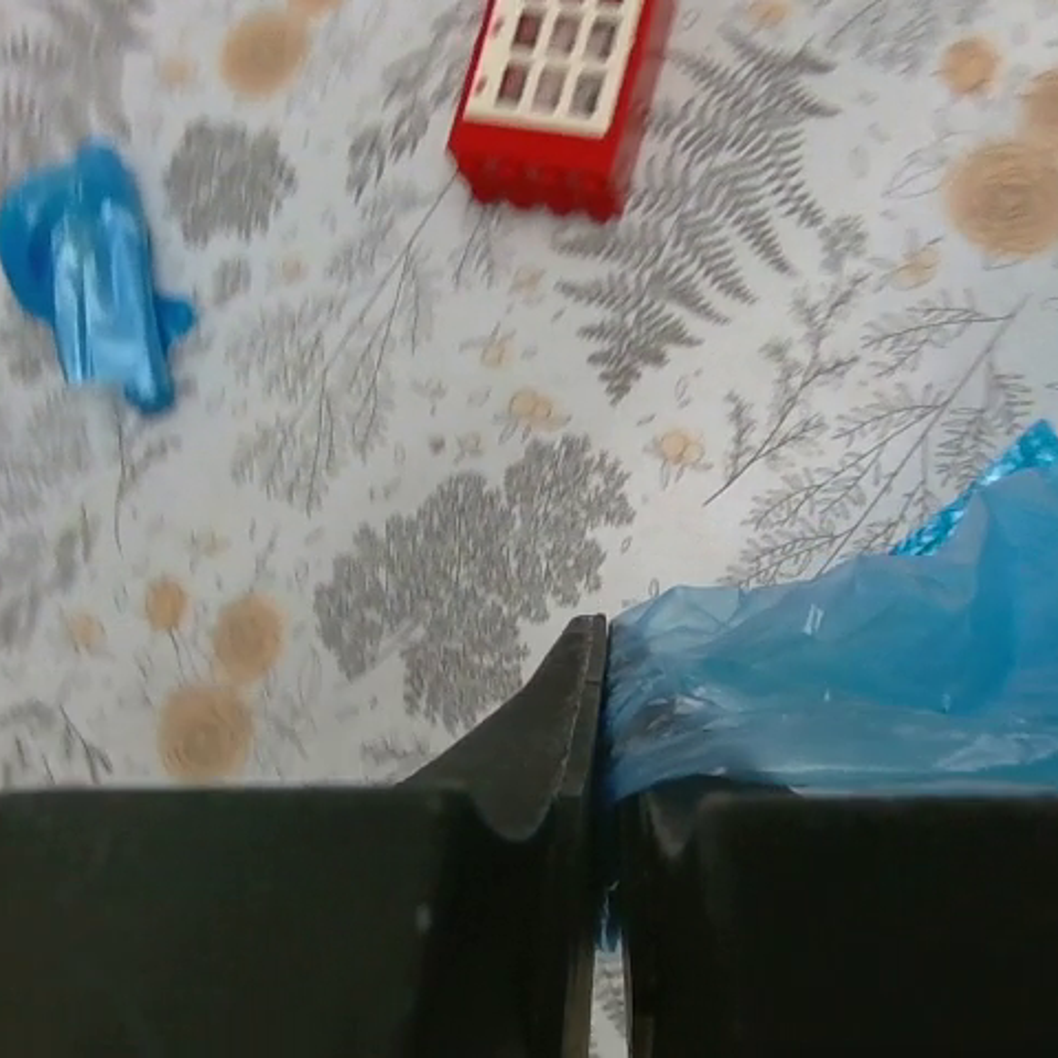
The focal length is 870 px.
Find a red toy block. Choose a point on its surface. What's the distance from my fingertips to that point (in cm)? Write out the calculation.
Where the fingertips would meet: at (607, 641), depth ≈ 14.9 cm
Red toy block: at (560, 78), depth ≈ 31.2 cm
Forward = object depth − fingertip depth = 31.2 − 14.9 = 16.3 cm
Right of the fingertips ≈ -1.8 cm
Down from the fingertips ≈ -18.5 cm
Total distance = √(forward² + right² + down²) = √(16.3² + (-1.8)² + (-18.5)²) = 24.7 cm
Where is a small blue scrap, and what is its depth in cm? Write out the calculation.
Position in the image: (71, 225)
Edge pixels: (40, 170), (160, 410)
Size in pixels = √((160 − 40)² + (410 − 170)²) = 268 px
Physical size ≈ 10.6 cm
Distance = focal length × physical size / size in pixels = 870 × 10.6 / 268 = 34.4 cm
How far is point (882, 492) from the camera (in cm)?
30.9
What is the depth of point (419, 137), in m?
0.355
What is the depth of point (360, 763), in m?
0.324
